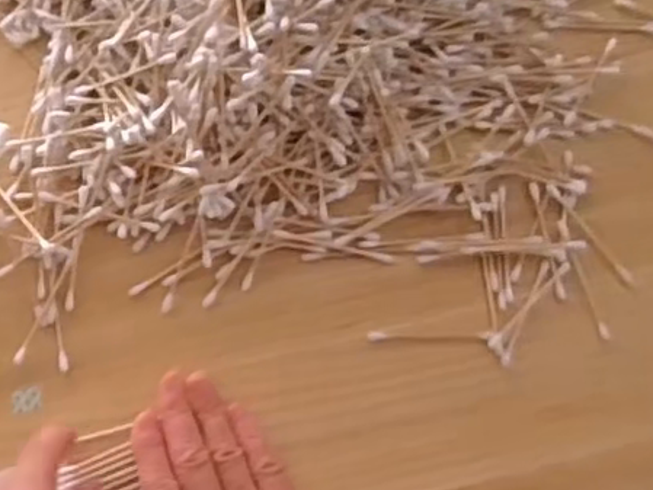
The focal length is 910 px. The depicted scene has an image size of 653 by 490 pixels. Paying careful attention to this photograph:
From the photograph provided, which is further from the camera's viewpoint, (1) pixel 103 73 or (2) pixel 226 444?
(1) pixel 103 73

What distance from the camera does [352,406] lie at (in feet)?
1.634

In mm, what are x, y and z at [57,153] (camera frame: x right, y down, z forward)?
(-148, -51, 487)

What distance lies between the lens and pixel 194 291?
48.1cm

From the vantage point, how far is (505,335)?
496mm

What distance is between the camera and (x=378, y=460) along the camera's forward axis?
0.494 m

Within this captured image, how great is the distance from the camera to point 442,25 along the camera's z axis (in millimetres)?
541

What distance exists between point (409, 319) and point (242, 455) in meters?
0.121

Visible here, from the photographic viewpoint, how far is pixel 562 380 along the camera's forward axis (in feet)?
1.624

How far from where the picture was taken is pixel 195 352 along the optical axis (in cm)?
48.2

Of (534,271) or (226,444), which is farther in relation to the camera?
(534,271)

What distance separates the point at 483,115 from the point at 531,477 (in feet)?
0.661

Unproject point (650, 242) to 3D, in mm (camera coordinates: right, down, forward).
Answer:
(172, 0, 528)

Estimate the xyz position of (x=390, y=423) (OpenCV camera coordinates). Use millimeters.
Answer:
(33, 97, 497)

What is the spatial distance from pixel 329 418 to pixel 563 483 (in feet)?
0.402

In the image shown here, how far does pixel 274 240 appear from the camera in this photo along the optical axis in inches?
19.42

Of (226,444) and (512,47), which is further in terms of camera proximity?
(512,47)

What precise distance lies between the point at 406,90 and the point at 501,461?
0.210 metres

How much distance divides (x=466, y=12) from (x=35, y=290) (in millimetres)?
289

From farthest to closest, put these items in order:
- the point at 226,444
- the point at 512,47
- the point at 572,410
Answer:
the point at 512,47
the point at 572,410
the point at 226,444

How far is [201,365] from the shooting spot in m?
0.483

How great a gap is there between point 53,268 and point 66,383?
2.45 inches

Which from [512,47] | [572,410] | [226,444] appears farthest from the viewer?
[512,47]
